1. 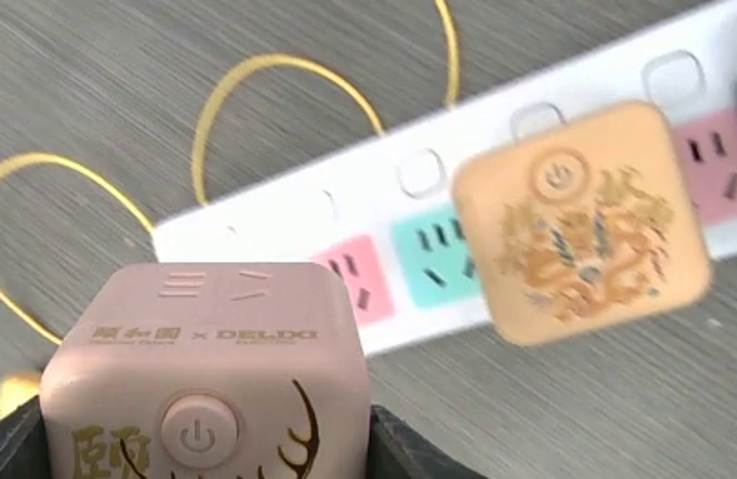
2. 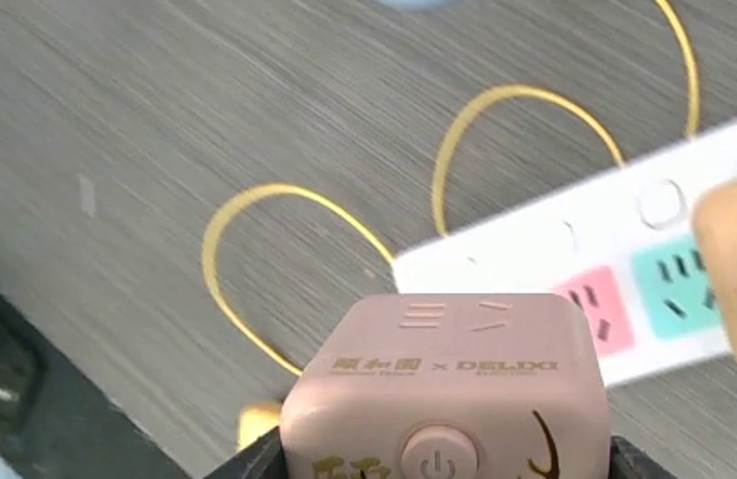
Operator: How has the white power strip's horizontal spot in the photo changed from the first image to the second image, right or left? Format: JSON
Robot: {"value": "right"}
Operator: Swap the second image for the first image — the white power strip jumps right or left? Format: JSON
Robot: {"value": "left"}
